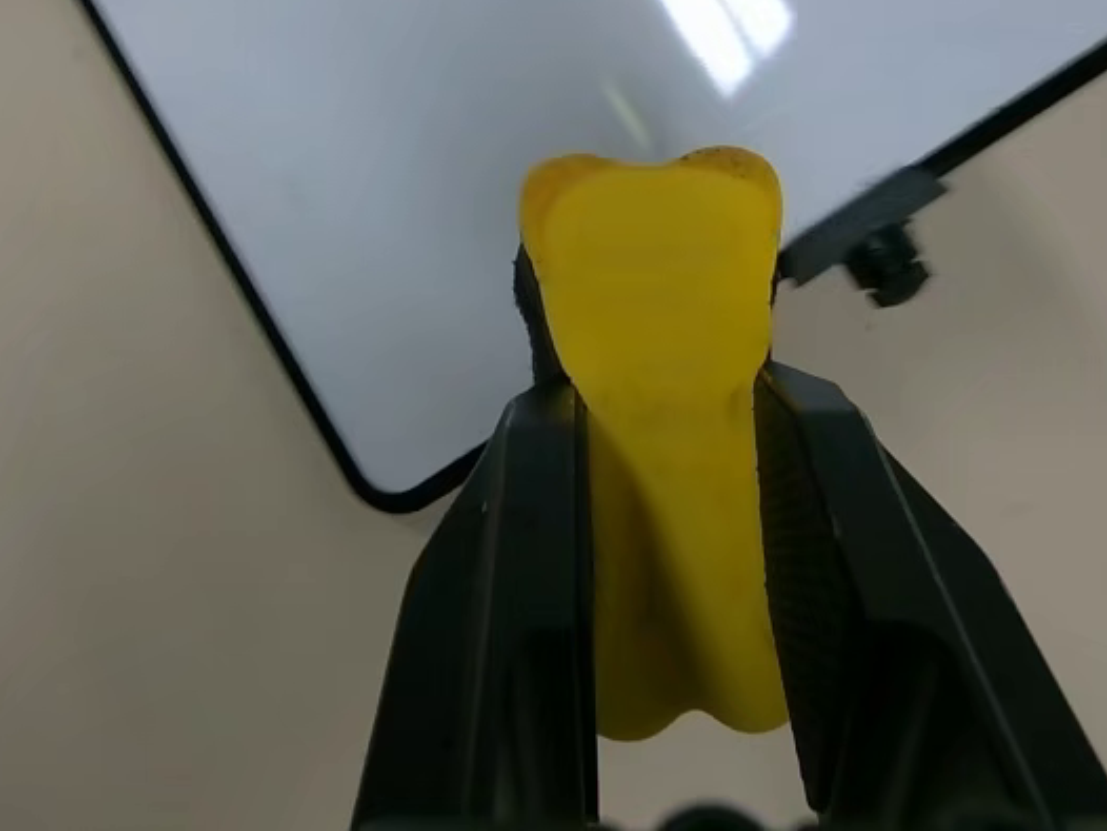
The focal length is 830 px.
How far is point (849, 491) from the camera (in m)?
0.070
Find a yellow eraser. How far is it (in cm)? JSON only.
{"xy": [655, 264], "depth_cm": 9.1}
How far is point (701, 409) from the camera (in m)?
0.089
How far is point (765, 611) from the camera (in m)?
0.086
